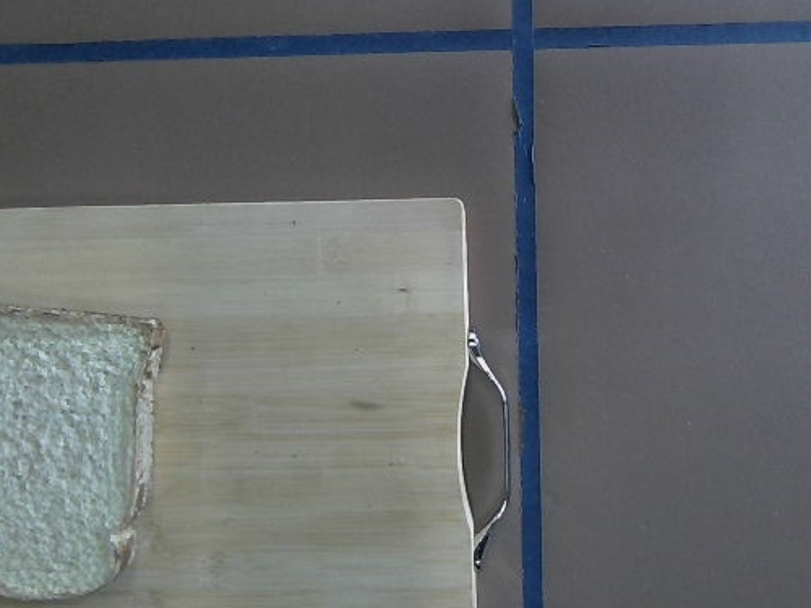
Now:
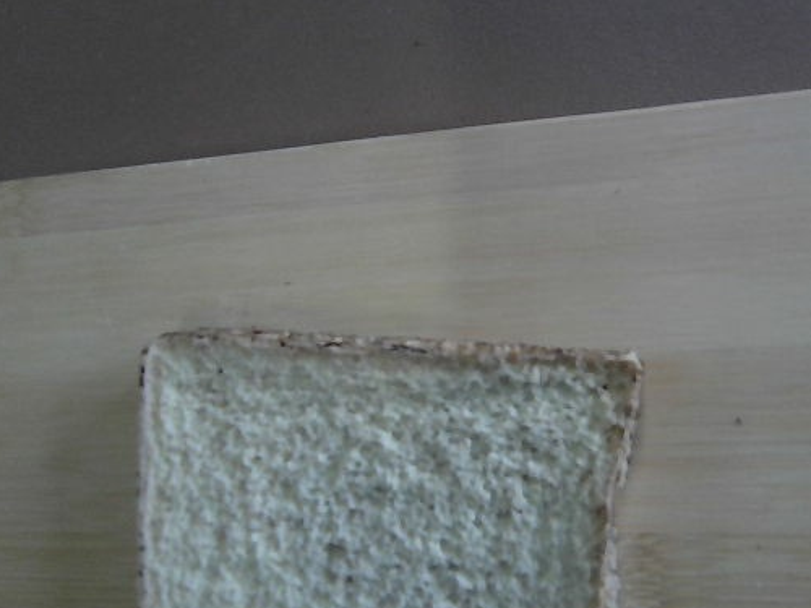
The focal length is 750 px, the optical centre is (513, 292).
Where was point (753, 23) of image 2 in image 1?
[217, 165]
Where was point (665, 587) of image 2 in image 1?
[160, 420]
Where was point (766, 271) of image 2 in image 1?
[207, 284]
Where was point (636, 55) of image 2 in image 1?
[162, 176]
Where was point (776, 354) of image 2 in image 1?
[209, 320]
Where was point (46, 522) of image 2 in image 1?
out of view
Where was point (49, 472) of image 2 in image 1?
out of view
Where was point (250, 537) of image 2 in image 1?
out of view
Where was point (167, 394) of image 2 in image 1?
out of view
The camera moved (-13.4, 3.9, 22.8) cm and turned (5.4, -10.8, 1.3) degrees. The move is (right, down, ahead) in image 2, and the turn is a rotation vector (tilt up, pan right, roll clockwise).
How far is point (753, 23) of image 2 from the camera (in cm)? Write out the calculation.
Match in image 1: (217, 165)
Lens distortion: small
Corrected for the turn = (217, 165) rotated by (-5.4, 10.8, -1.3) degrees = (371, 247)
Disparity in x = 371 - 753 = -382 px
Pixels from centre = 371 - 513 = -142 px
Depth = (focal length × move right - pixels from centre × move ahead) / disparity = (750 × (-13.4) - (-142) × 22.8) / (-382) = (-10050 - (-3237.6)) / (-382) = -6812.4 / (-382) = 17.8 cm
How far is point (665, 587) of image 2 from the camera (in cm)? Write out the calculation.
Match in image 1: (160, 420)
Lens distortion: small
Corrected for the turn = (160, 420) rotated by (-5.4, 10.8, -1.3) degrees = (319, 489)
Disparity in x = 319 - 665 = -346 px
Pixels from centre = 319 - 513 = -194 px
Depth = (focal length × move right - pixels from centre × move ahead) / disparity = (750 × (-13.4) - (-194) × 22.8) / (-346) = (-10050 - (-4423.2)) / (-346) = -5626.8 / (-346) = 16.3 cm
